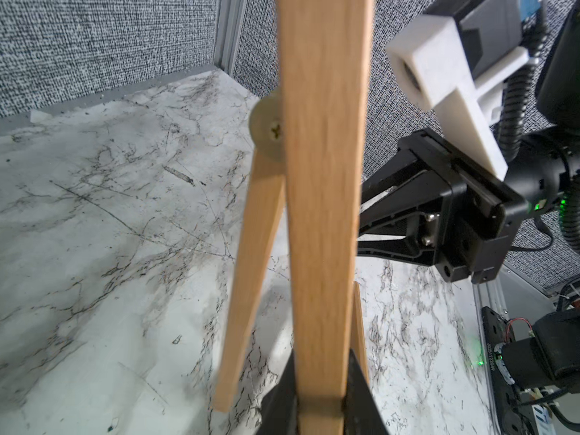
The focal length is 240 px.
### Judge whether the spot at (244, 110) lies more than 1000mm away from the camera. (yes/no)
no

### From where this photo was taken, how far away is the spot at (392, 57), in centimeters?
approximately 11.2cm

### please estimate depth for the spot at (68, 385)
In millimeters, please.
approximately 198mm

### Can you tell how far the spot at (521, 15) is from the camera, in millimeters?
approximately 88mm

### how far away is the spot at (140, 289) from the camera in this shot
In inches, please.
approximately 9.8in

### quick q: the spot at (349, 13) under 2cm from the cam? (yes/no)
no

